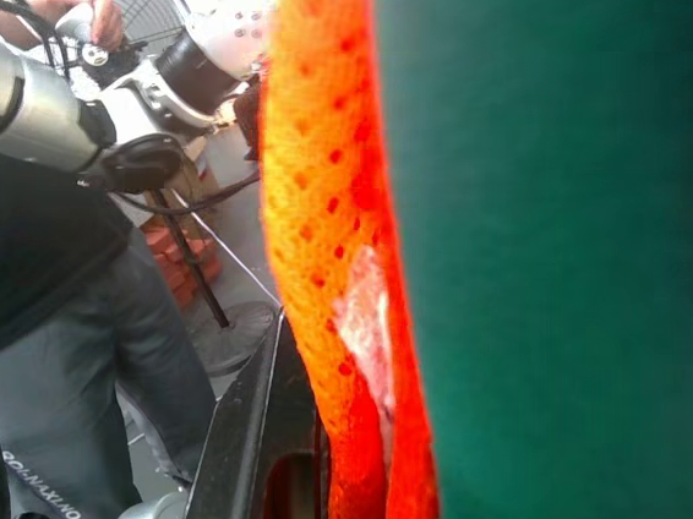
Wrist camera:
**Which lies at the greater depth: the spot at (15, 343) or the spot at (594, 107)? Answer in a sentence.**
Of the pair the spot at (15, 343) and the spot at (594, 107), the one farther out is the spot at (15, 343).

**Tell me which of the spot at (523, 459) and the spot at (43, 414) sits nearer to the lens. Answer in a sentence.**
The nearer to the camera, of the spot at (523, 459) and the spot at (43, 414), is the spot at (523, 459).

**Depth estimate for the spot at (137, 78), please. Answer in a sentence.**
From the viewpoint of this photo, the spot at (137, 78) is 32.0 centimeters away.

